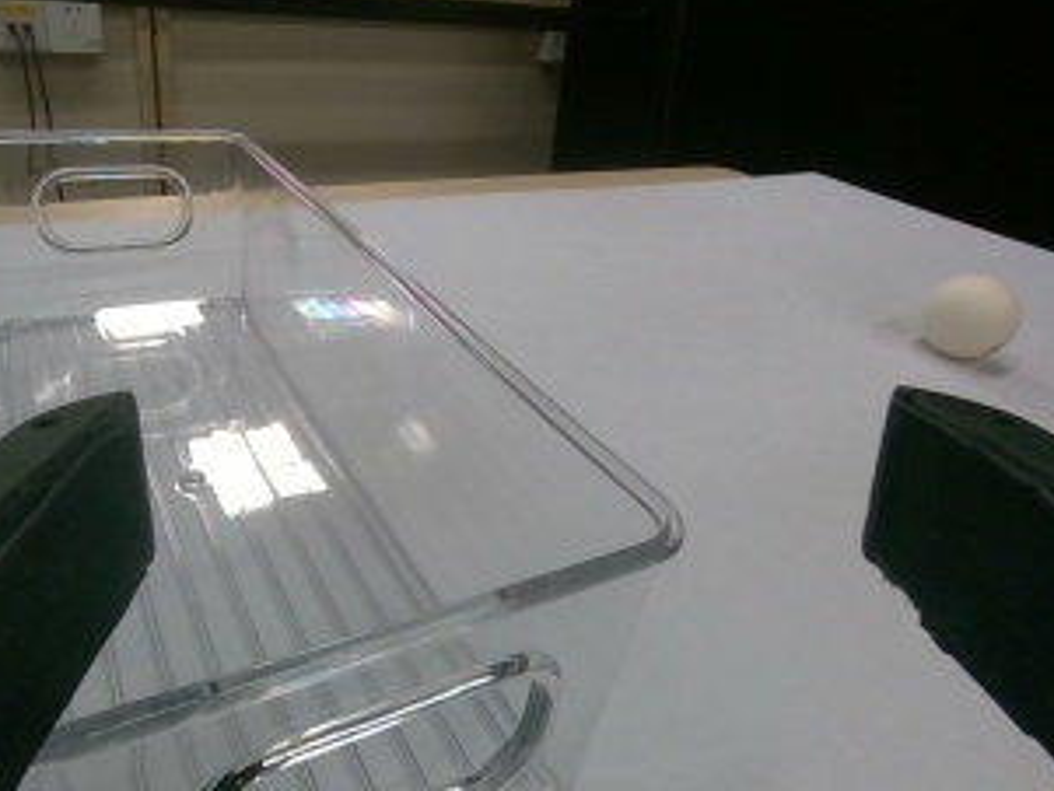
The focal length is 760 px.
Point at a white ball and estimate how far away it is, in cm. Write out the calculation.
Position in the image: (975, 309)
Edges: (973, 274), (973, 358)
Apparent span = 358 - 274 = 84 px
Physical span ≈ 3.9 cm
Depth = focal length · physical span / apparent span = 760 · 3.9 / 84 = 35.3 cm
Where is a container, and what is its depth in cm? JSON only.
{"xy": [453, 533], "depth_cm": 19.2}
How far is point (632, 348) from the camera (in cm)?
33.8
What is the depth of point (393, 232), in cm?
43.6
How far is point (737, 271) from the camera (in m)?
0.438
